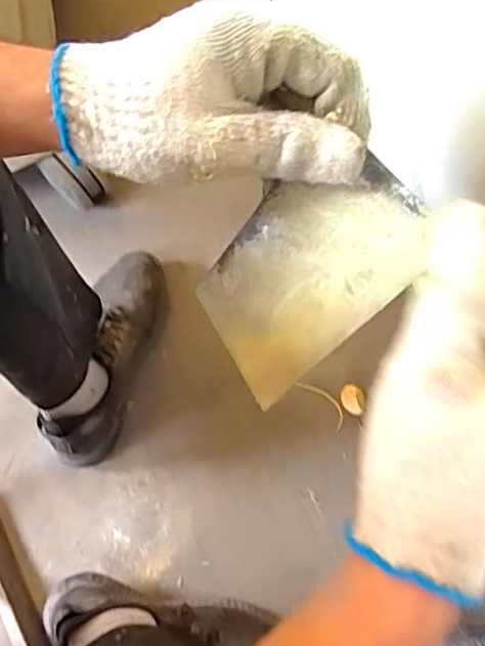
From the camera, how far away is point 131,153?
25.4cm

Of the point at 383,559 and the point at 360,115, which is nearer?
the point at 383,559

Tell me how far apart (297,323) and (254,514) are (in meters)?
0.493

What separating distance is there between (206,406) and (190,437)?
43 millimetres

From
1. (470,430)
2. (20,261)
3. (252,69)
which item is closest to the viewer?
(470,430)

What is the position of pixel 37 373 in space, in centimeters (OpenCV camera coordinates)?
(-19.9, 4.9, 59.6)

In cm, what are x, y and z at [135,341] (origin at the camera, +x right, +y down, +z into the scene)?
(-12.9, 2.2, 74.2)

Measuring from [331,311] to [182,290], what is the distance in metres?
0.542

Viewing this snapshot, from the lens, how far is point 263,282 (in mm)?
304

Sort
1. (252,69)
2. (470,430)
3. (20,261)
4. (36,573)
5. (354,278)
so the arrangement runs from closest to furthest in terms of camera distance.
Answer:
1. (470,430)
2. (252,69)
3. (354,278)
4. (20,261)
5. (36,573)

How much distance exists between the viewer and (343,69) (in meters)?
0.239

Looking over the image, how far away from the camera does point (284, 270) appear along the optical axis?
29.5cm

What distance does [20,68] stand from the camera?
10.25 inches

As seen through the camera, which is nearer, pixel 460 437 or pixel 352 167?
pixel 460 437

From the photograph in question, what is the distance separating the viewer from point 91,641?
1.934ft

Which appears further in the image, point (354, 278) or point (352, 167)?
point (354, 278)

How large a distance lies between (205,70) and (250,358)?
0.483ft

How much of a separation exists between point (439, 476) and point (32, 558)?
2.191ft

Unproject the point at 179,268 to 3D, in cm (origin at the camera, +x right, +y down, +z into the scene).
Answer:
(-8.5, -7.3, 83.0)

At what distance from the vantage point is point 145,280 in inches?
30.88

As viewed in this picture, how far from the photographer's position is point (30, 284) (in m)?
0.506

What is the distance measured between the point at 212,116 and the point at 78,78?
57 millimetres

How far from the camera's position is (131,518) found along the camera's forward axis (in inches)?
29.21
